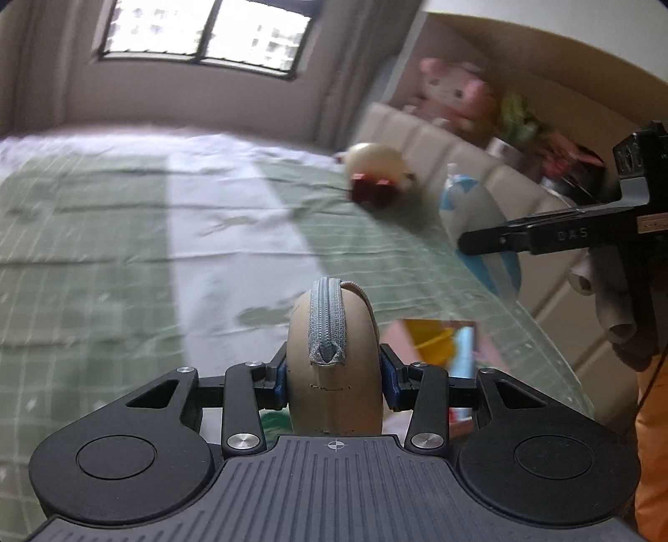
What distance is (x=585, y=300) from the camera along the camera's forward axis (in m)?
0.580

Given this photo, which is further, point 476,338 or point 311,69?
point 311,69

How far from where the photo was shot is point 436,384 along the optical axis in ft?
0.290

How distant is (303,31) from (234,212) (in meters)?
1.707

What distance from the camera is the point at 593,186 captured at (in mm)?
762

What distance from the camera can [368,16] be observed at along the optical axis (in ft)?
4.878

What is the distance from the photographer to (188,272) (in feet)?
1.616

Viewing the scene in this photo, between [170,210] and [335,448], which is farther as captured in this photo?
[170,210]

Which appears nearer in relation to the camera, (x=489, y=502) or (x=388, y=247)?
(x=489, y=502)

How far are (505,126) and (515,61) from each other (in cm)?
52.0

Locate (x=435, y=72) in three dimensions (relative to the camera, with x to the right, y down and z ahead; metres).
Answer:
(0.439, -0.904, 1.128)

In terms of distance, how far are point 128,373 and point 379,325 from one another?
41.3 cm

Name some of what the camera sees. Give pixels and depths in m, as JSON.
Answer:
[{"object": "round beige pouch", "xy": [334, 354], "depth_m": 0.106}, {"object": "padded headboard", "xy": [438, 141], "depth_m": 0.977}, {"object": "green checked bedspread", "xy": [104, 250], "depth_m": 0.448}, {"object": "packet", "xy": [481, 216], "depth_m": 0.212}, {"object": "pink plush pig", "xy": [452, 94], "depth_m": 1.143}]

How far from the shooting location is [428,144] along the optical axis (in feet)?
3.317

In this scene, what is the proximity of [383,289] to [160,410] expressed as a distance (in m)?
0.598

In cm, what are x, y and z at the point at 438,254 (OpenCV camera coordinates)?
(29.7, -6.4, 88.2)

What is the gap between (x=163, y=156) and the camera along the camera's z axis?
81.4cm

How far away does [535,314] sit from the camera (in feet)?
2.288
